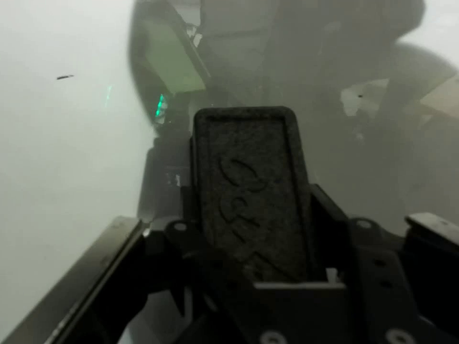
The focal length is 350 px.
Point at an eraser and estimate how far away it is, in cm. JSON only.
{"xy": [249, 143], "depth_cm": 16.5}
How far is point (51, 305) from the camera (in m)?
0.09
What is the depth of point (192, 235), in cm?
11.7
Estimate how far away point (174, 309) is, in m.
0.16
